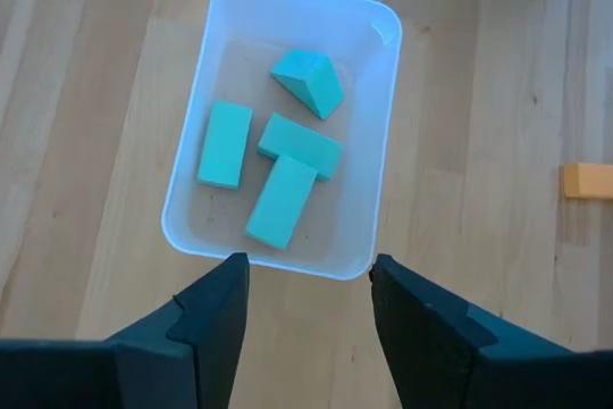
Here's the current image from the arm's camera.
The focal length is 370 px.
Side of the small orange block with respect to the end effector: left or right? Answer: For alignment with the small orange block, the direction of travel is right.
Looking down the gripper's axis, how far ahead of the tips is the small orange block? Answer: In the pointing direction, the distance still to close between the jaws and the small orange block is 0.223 meters.
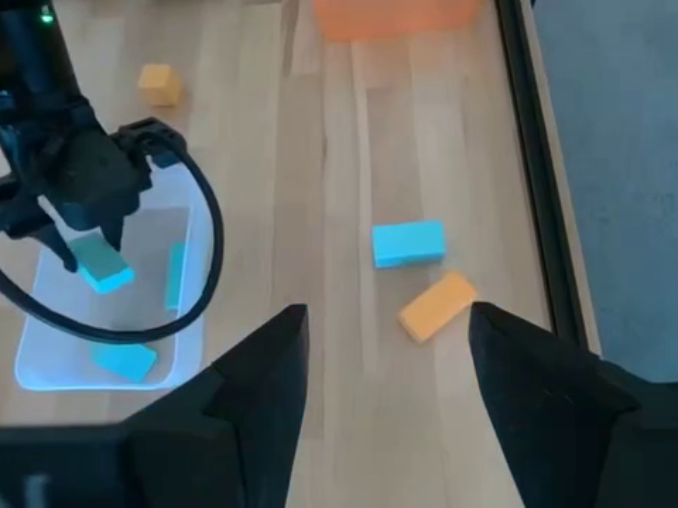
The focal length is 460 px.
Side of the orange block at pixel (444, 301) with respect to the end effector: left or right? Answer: For alignment with the orange block at pixel (444, 301), the direction of travel is right.
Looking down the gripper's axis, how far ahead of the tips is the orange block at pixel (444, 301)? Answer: In the pointing direction, the distance still to close between the jaws and the orange block at pixel (444, 301) is 0.244 meters.
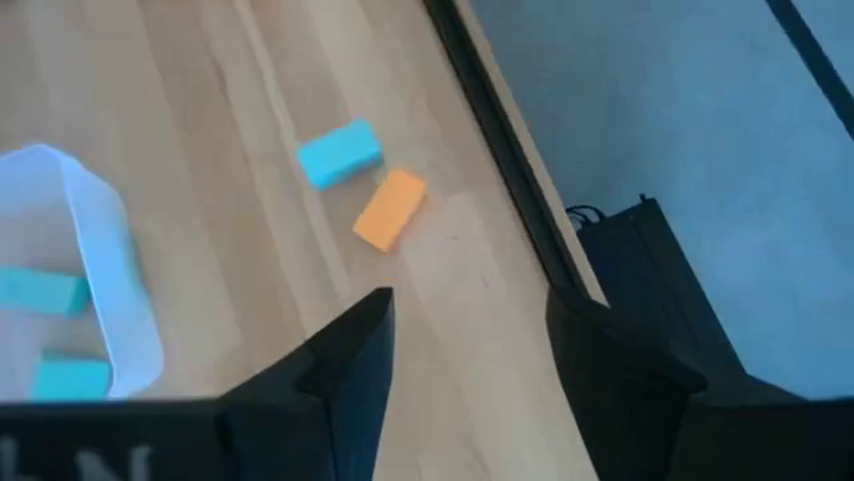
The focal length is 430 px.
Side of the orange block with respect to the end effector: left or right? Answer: For alignment with the orange block, the direction of travel is left.
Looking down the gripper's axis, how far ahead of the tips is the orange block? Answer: In the pointing direction, the distance still to close between the jaws and the orange block is 0.227 meters.
